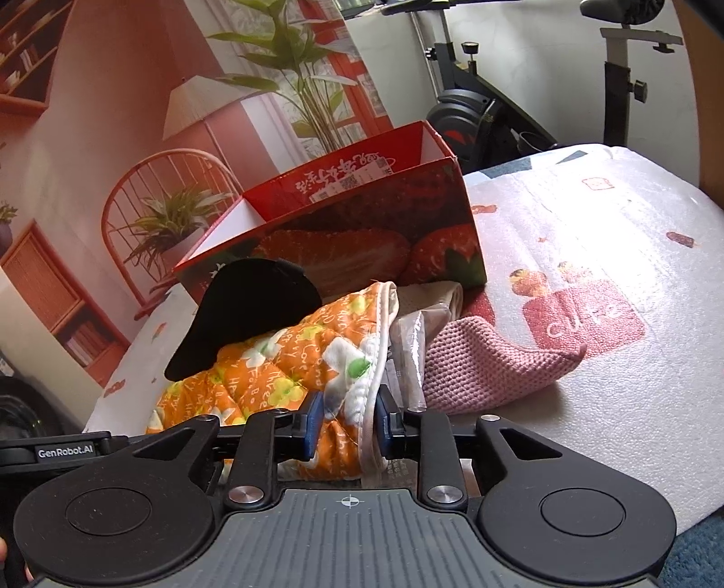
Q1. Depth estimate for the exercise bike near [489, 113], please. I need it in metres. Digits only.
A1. 0.819

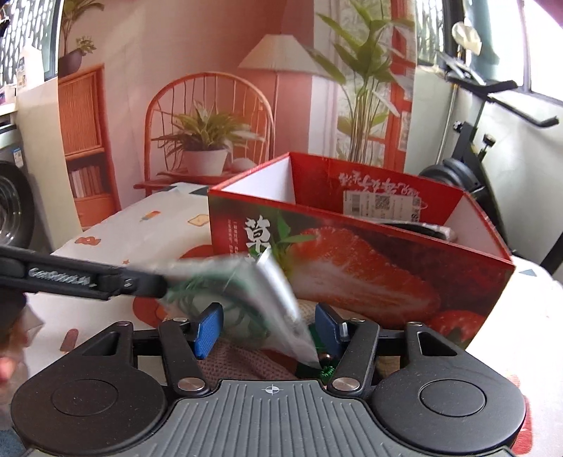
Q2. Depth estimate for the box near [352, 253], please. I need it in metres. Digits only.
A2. 0.217

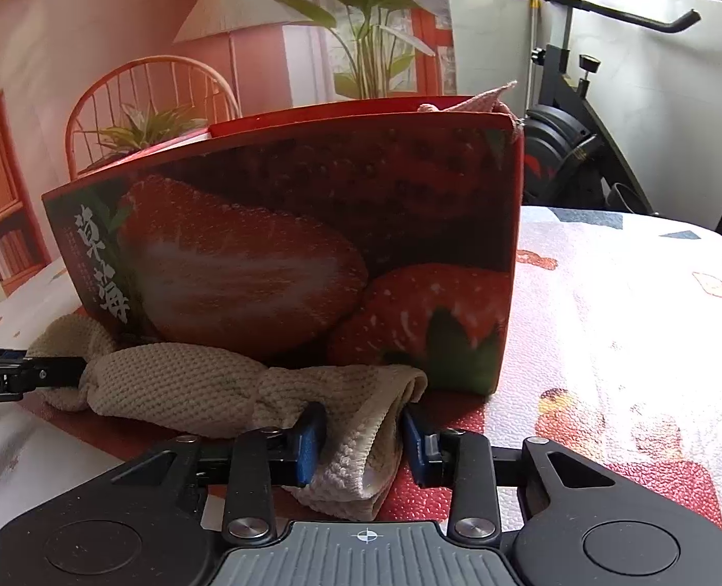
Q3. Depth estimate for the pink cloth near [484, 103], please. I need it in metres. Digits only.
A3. 0.210

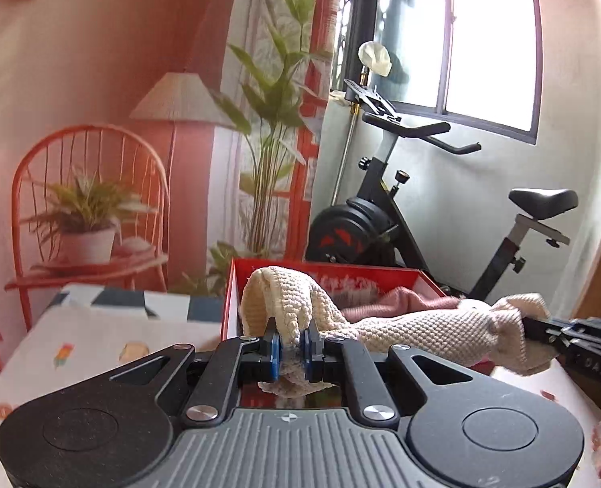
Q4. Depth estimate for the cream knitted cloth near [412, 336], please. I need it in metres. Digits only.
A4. 0.163

